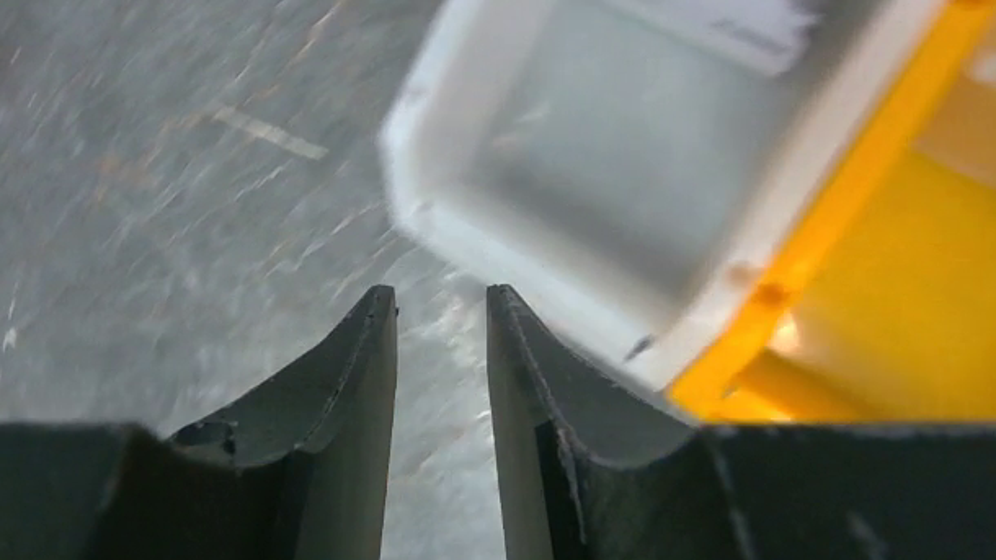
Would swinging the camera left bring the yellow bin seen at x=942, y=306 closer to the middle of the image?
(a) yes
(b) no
(b)
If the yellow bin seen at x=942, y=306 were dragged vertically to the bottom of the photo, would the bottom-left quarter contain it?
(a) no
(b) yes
(a)
